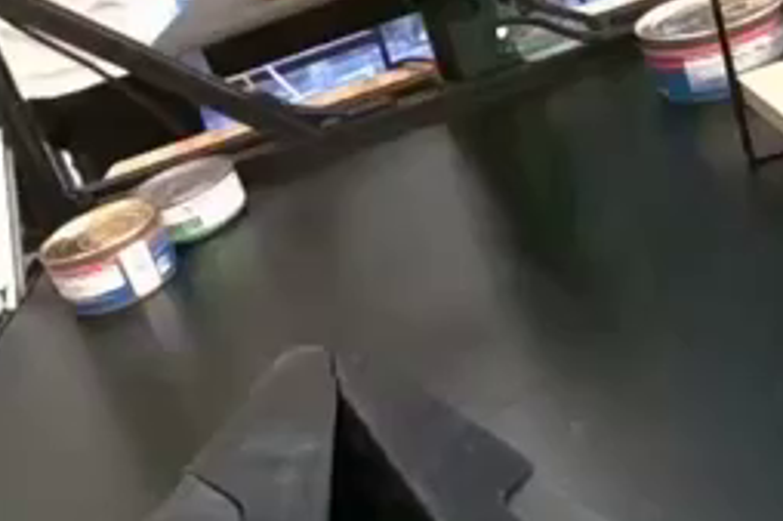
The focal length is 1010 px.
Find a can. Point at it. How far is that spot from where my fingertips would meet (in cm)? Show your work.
Where the fingertips would meet: at (342, 389), depth ~ 10.9 cm
Can: at (106, 257), depth ~ 63.4 cm
Ahead = object depth - fingertip depth = 63.4 - 10.9 = 52.5 cm
Right of the fingertips ~ -9.8 cm
Down from the fingertips ~ 0.6 cm
Distance = sqrt(ahead**2 + right**2 + down**2) = sqrt(52.5**2 + (-9.8)**2 + 0.6**2) = 53.4 cm
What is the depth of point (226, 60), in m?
1.13
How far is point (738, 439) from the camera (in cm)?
33.5
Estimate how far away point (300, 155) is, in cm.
78.6
